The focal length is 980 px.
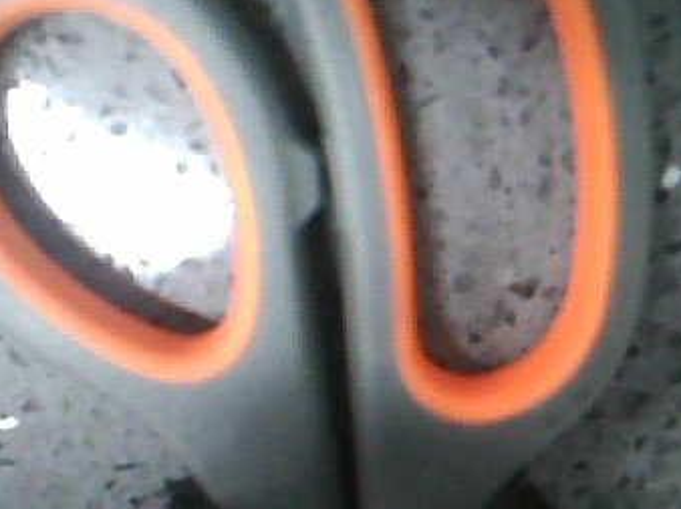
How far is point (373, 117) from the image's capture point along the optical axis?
98 mm

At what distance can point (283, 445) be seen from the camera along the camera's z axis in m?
0.101

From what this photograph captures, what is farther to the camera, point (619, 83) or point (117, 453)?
point (117, 453)

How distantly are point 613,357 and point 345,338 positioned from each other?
0.092ft

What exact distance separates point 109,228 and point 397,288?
0.034 m

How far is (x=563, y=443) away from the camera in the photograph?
0.120 meters

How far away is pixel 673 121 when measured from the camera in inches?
4.37

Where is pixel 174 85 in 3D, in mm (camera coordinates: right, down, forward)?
(-18, -18, 107)

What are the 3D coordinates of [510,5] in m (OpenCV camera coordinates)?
(0.018, -0.027, 0.108)

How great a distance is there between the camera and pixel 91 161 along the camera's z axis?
0.356 ft

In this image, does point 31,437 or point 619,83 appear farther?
point 31,437

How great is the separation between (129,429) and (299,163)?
0.137ft

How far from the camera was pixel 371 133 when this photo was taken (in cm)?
9.8

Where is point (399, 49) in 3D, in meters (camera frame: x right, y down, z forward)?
(0.006, -0.022, 0.108)

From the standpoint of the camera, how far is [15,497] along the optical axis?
0.392 ft

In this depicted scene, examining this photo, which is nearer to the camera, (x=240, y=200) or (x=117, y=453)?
(x=240, y=200)

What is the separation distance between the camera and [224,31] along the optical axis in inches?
3.81

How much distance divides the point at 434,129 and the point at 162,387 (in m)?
0.041

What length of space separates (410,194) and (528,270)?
0.070 ft

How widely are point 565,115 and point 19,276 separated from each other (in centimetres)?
6.1

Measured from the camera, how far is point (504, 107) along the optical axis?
0.110 m
